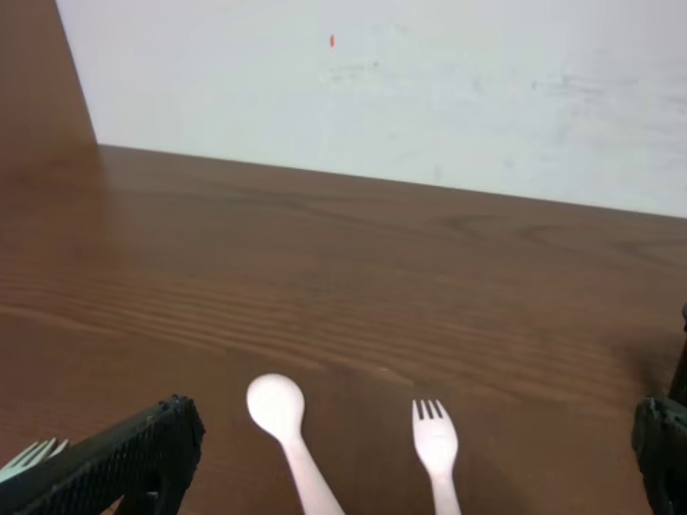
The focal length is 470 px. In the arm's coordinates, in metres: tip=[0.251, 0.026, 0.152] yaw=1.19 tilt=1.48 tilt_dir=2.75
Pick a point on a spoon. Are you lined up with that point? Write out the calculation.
Spoon: at (291, 432)
Going straight down, the gripper lands: below the picture
Gap right in the picture ≈ -0.058 m
Gap up in the picture ≈ 0.119 m
Picture right, in the arm's axes = (cos(yaw), sin(yaw)) = (cos(1.19), sin(1.19)) = (0.372, 0.928)
Picture up, in the arm's axes = (-sin(yaw), cos(yaw)) = (-0.928, 0.372)
Move = gap right × picture right + gap up × picture up = -0.058 × (0.372, 0.928) + 0.119 × (-0.928, 0.372) = (-0.132, -0.010) m
Goal = tip + move = (0.251, 0.026) + (-0.132, -0.010) = (0.119, 0.016) m
Distance to move = √((-0.132)² + (-0.010)²) = 0.132 m
Lined up (within 0.02 m)? 0.132 ≥ 0.02, so no
